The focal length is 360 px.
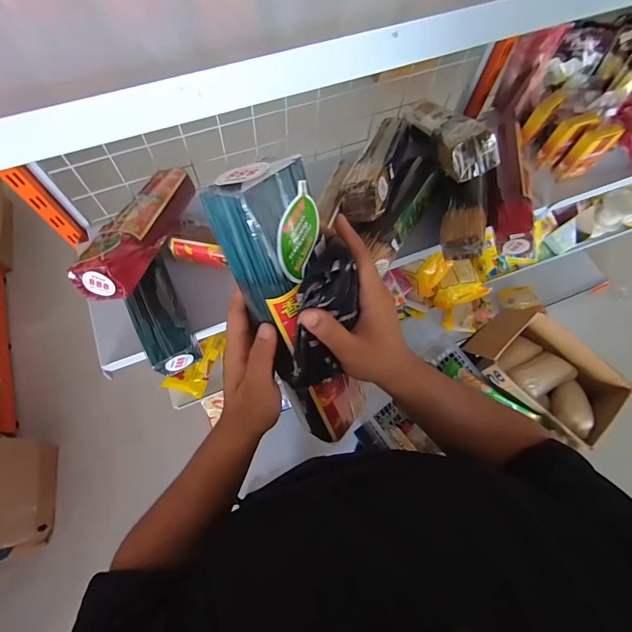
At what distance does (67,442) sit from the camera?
6.200 feet

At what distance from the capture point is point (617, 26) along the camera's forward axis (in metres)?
0.720

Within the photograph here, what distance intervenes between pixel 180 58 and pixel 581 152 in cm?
71.3

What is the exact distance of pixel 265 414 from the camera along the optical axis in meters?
0.299

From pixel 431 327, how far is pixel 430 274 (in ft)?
1.780

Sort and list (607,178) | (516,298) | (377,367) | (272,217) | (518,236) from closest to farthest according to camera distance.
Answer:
(272,217), (377,367), (518,236), (607,178), (516,298)

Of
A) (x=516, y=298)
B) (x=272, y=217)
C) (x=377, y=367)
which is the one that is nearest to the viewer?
(x=272, y=217)

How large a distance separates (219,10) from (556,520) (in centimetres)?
64.0

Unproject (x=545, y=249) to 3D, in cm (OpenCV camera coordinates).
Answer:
(68.4, -19.9, 107.8)

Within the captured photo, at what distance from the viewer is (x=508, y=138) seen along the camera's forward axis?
0.702 m

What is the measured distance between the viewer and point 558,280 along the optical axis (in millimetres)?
1606

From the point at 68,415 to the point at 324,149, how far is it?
78.48 inches

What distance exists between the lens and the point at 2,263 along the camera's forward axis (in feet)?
4.907

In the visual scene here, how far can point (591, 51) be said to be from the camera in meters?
0.721

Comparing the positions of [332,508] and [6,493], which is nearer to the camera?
[332,508]

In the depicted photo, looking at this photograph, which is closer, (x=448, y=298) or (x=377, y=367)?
(x=377, y=367)

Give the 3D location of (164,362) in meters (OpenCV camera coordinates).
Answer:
(-0.217, 0.067, 0.517)

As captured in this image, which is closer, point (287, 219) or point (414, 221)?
point (287, 219)

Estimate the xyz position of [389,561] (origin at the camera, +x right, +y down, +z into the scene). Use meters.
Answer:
(0.091, 0.302, 0.444)

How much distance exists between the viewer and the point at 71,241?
2.170ft

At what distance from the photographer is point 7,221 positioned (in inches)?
58.38

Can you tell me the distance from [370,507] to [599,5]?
571 millimetres

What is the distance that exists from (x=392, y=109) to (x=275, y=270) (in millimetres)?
643
